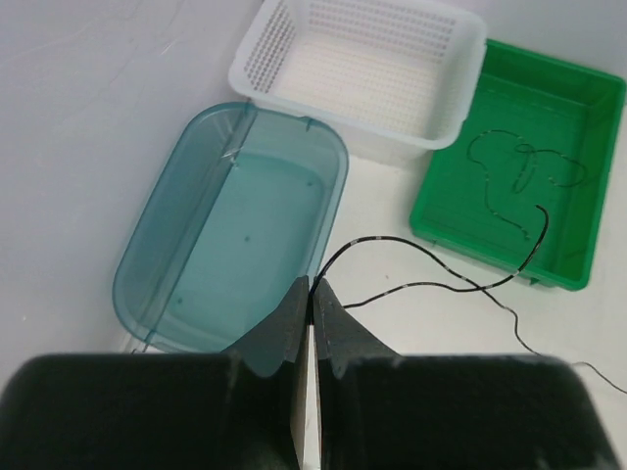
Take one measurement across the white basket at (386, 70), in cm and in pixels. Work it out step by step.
Actual size ≈ 36.7 cm
Edges: (245, 36), (471, 100)
Size in the image = √((471 − 245)² + (100 − 36)²) = 235 px
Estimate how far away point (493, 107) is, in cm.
65.4
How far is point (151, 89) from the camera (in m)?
0.500
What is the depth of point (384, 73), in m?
0.688
